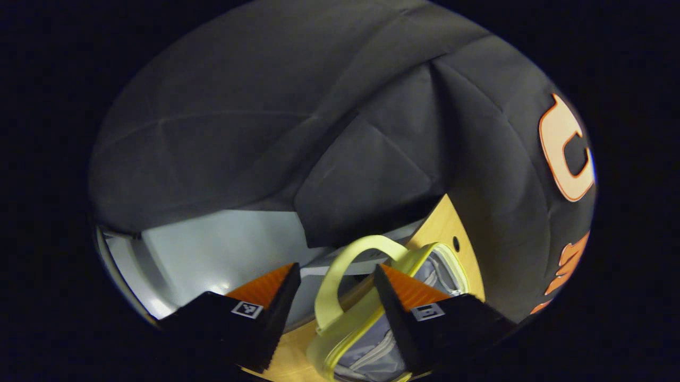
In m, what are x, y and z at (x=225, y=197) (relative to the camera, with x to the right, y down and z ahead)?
(-0.451, 0.017, 0.564)

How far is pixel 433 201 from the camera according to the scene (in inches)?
22.69

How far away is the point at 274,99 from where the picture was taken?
0.984ft

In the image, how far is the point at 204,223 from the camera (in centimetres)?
62.0

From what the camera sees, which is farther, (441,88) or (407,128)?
(407,128)

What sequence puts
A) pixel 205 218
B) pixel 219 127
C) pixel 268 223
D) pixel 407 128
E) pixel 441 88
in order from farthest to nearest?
pixel 268 223 > pixel 205 218 > pixel 407 128 > pixel 441 88 > pixel 219 127

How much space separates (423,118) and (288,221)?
2.772 ft

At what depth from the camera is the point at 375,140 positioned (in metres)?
0.557

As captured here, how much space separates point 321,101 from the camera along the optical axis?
0.371m

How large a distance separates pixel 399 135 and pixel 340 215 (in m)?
0.487

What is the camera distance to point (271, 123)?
14.49 inches

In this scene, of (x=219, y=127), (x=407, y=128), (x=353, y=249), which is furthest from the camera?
(x=407, y=128)

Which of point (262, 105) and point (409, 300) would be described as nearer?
point (409, 300)

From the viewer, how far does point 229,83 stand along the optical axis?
0.201m

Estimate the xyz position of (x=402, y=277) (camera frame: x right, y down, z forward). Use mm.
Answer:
(49, 74, 110)

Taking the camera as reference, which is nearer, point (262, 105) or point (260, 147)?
point (262, 105)

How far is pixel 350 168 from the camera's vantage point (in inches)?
26.27

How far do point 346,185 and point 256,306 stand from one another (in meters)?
0.668

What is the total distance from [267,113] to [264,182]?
0.359 metres

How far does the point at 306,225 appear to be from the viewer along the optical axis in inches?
37.65

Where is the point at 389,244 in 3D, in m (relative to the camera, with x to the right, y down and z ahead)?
(0.058, 0.067, 0.182)

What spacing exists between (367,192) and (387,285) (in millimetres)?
599

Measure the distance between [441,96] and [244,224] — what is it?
1010mm
